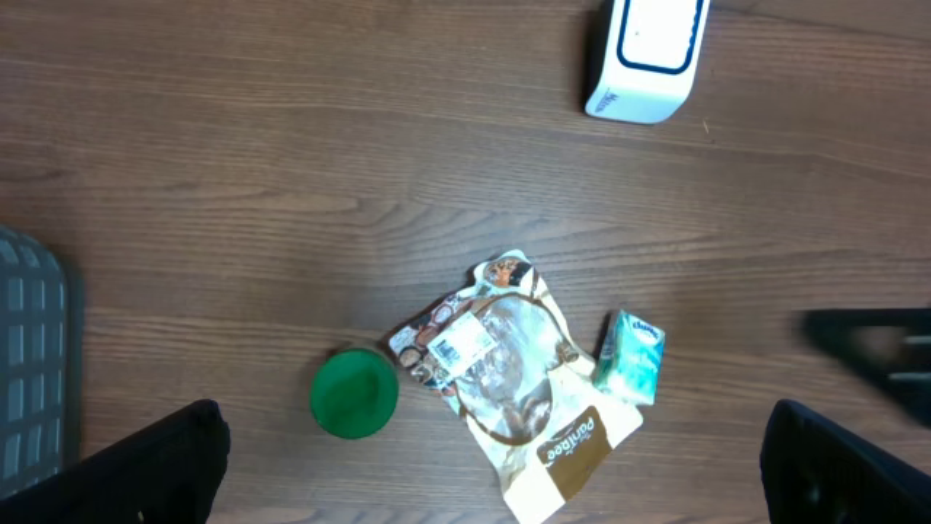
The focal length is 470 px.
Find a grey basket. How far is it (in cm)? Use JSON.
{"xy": [40, 296], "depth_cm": 34.3}
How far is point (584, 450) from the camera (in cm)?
43.5
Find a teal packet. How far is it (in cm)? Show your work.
Position in the image: (634, 341)
Edge pixels: (621, 398), (642, 321)
Apparent size = sqrt((642 - 621)**2 + (398 - 321)**2) = 80 px
Physical size ~ 7.4 cm
Distance from the camera = focal length * physical size / apparent size = 470 * 7.4 / 80 = 43.5 cm
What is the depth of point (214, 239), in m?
0.431
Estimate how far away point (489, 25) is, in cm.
48.4
